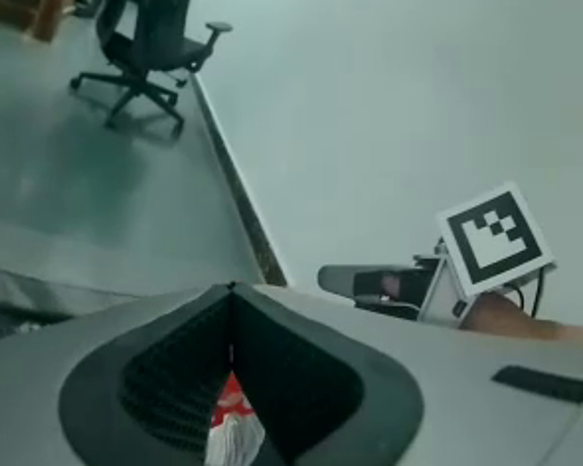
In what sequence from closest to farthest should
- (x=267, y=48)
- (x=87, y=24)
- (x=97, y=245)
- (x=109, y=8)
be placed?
1. (x=97, y=245)
2. (x=109, y=8)
3. (x=267, y=48)
4. (x=87, y=24)

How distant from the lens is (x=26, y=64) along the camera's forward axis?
1.053m

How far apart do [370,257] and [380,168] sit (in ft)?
0.781

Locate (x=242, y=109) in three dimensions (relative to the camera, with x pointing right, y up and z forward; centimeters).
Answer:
(-24.5, 64.0, 145.3)

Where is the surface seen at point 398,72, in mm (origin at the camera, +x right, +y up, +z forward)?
(328, 439, 777)

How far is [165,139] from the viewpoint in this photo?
4.565ft

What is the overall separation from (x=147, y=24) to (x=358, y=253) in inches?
47.10

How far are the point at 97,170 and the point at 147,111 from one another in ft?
2.366

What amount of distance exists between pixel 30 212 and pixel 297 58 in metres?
1.168

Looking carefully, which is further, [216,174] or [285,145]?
[216,174]

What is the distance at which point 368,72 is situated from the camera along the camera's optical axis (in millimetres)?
859

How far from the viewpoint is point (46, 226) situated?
26.87 inches

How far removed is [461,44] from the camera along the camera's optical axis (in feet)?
2.072

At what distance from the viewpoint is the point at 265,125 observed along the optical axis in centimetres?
126.5

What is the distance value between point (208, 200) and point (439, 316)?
113.6 cm

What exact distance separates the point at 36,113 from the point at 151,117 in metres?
0.652

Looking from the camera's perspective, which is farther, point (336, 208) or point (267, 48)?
point (267, 48)

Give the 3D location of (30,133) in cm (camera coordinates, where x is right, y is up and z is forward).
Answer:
(-99.8, 32.9, 82.7)

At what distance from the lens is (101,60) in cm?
163.0

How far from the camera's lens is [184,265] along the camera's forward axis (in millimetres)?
925

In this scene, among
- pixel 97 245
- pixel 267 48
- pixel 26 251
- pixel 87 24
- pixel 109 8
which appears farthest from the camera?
pixel 87 24

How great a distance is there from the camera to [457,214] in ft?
0.740

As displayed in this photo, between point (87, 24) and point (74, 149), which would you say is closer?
point (74, 149)
